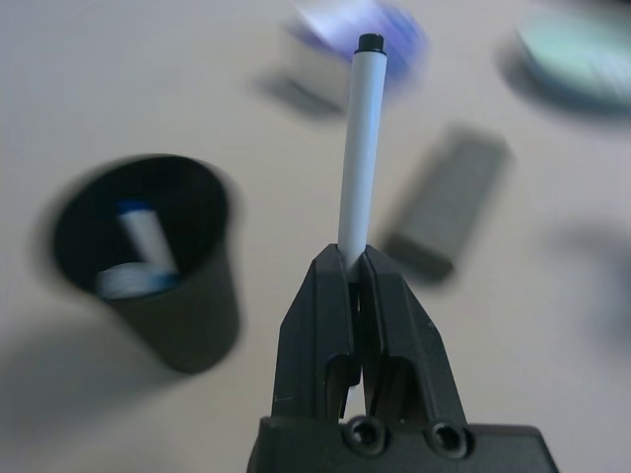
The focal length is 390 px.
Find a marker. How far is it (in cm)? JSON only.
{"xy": [357, 147], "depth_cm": 11.4}
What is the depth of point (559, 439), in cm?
23.8
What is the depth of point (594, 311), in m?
0.298
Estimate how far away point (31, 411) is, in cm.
24.2
